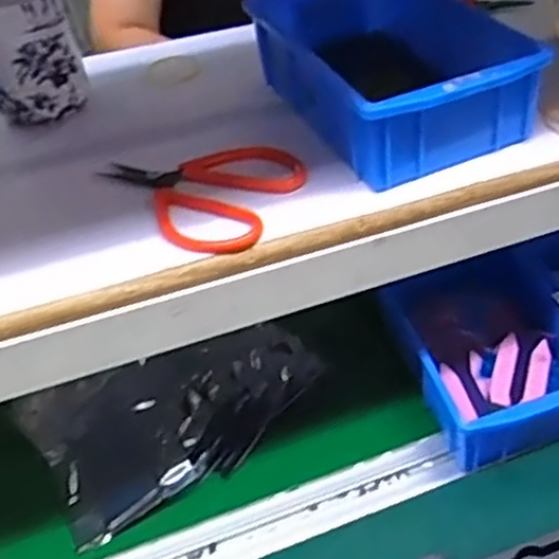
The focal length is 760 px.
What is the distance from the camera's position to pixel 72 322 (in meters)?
0.429

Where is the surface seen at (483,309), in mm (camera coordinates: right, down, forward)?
(177, 26, 650)

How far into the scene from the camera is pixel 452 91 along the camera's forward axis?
0.420 metres

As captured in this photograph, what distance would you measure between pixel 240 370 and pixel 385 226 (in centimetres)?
23.0

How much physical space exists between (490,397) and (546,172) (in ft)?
0.656

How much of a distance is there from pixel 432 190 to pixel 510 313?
0.220 meters

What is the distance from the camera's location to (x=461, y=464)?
0.569m

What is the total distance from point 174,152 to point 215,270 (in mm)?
220

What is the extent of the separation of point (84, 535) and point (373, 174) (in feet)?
1.101

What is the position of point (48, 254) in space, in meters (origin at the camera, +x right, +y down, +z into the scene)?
(-0.186, -0.022, 0.659)

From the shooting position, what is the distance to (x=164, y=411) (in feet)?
2.011

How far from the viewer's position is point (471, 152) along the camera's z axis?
1.547 ft

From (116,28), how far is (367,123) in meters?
0.653

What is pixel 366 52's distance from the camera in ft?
1.841

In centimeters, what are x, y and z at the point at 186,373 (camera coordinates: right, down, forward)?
(-7.1, 7.3, 63.0)

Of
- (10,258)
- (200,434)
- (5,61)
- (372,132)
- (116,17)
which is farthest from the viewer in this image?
(116,17)

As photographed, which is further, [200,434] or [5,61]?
[200,434]

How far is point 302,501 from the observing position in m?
0.575

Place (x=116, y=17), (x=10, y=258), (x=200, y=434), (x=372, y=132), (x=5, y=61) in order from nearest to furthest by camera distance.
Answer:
(x=372, y=132)
(x=5, y=61)
(x=200, y=434)
(x=10, y=258)
(x=116, y=17)

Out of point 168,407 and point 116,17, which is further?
point 116,17

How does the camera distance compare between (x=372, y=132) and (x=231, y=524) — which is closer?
(x=372, y=132)

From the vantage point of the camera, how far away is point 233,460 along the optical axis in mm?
600

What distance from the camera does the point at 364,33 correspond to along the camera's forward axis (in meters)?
0.558
